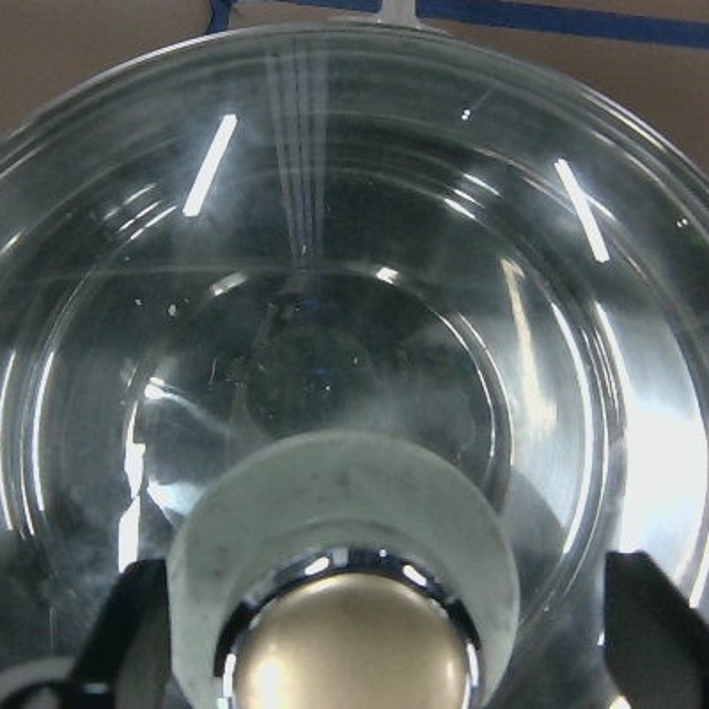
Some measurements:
What's the hand-relative offset to the lid near (91, 376)?
83mm to the left, 18mm up, 96mm forward.
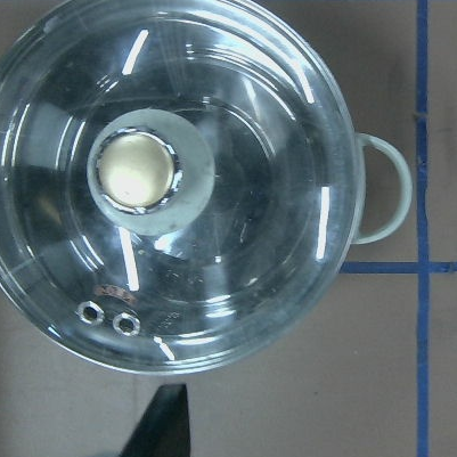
What's the hand-relative offset to the lid?
84mm to the left, 59mm up, 116mm forward.
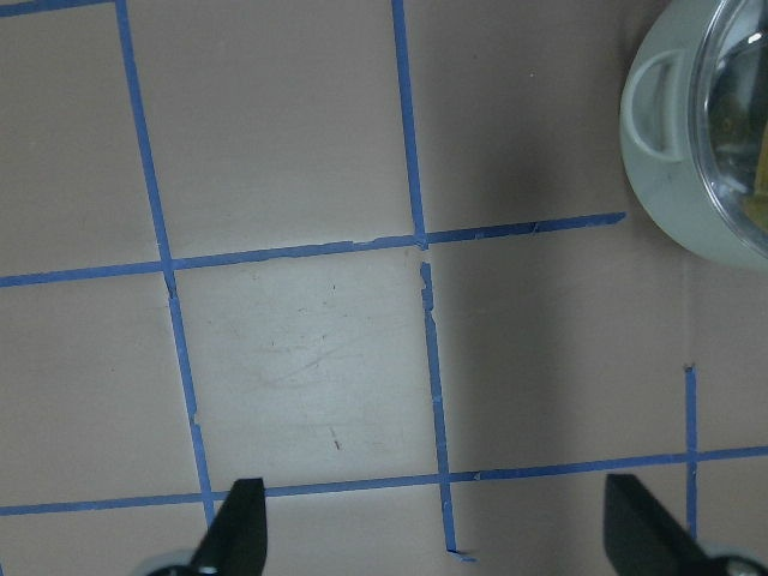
What's the hand-relative offset to the lid?
254mm to the right, 178mm up, 300mm forward.
